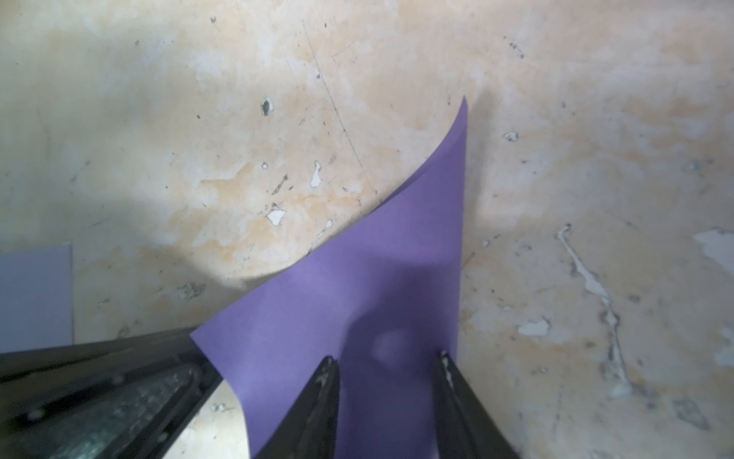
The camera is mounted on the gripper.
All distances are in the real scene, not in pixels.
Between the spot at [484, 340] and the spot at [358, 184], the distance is 7.4 cm.
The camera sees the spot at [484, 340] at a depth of 9.6 cm.
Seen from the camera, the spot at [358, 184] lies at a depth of 10.7 cm.
